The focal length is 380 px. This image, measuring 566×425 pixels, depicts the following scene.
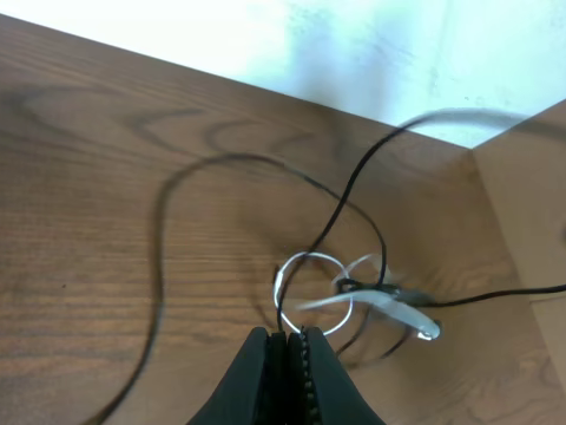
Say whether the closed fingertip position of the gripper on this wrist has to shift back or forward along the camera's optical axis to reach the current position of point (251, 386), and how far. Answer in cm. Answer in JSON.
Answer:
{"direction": "back", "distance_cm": 3.0}

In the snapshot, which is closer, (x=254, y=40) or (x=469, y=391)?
(x=254, y=40)

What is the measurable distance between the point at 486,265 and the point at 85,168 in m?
0.808

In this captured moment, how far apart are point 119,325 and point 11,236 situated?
0.118 meters

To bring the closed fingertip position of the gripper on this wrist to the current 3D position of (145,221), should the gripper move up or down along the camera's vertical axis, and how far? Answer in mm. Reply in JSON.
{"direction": "up", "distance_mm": 25}

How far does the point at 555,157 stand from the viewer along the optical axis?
0.864 m

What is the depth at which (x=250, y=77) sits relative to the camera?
1.832 ft

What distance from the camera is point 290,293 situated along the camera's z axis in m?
0.479

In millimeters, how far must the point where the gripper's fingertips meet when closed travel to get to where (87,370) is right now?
294

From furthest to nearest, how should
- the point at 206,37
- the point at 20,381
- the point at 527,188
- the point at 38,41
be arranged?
the point at 527,188, the point at 206,37, the point at 38,41, the point at 20,381

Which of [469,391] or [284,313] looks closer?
[284,313]

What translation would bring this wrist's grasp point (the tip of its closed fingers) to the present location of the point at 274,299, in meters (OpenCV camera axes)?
(-0.011, 0.070, 0.366)

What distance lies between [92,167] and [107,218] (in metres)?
0.056

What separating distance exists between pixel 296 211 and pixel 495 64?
452mm

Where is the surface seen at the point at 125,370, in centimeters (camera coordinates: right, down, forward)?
(-13.9, 13.9, 33.7)

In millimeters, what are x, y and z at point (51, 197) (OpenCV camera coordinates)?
(-213, -14, 352)

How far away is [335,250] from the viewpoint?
55.8 centimetres

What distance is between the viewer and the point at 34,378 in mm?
296

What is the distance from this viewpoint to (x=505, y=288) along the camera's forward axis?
853 millimetres

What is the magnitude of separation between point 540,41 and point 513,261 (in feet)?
1.738

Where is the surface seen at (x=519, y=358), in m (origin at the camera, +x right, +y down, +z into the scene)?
(0.487, 0.300, 0.776)

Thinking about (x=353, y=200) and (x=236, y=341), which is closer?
(x=236, y=341)

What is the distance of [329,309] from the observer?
0.508m

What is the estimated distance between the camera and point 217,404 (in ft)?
0.196

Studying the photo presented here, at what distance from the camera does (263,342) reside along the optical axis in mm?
83

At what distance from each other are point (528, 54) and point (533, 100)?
0.704 feet

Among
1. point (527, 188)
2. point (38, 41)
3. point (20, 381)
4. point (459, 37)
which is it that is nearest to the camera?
point (20, 381)
